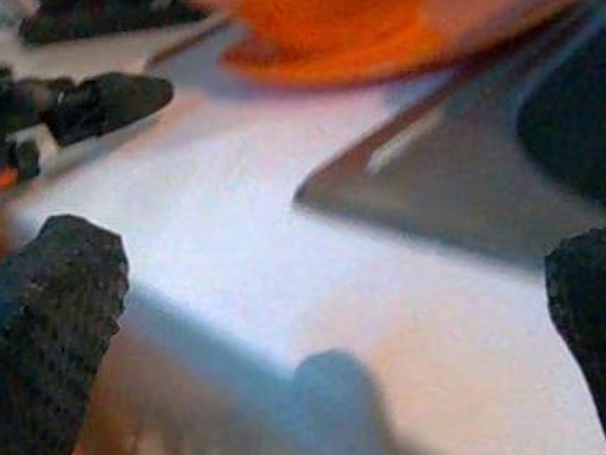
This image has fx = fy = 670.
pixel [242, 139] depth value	33.4 cm.
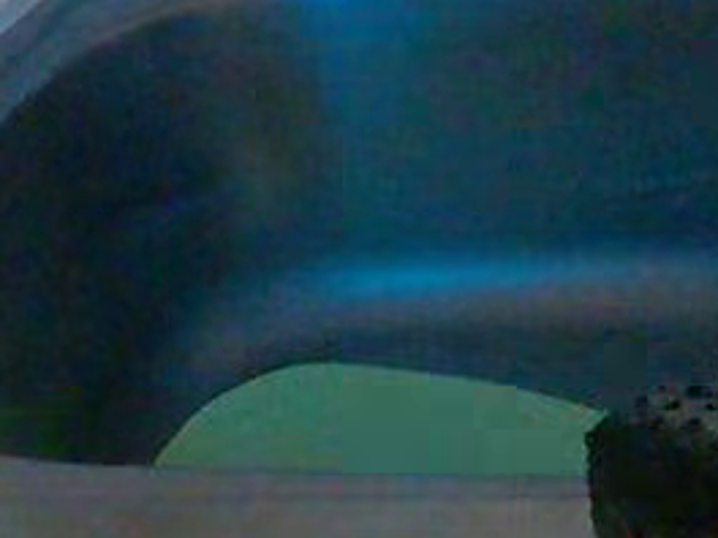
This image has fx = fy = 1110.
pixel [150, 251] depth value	46.4 cm.
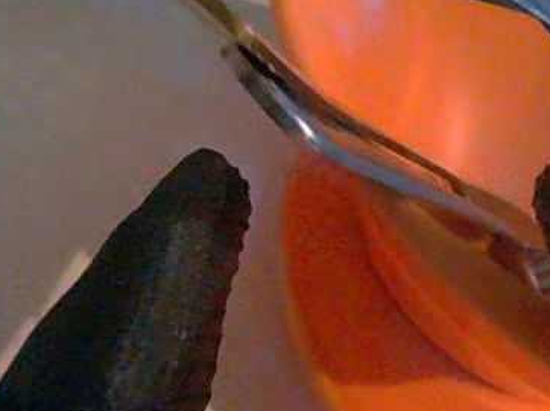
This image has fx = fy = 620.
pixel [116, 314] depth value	6.9 cm.
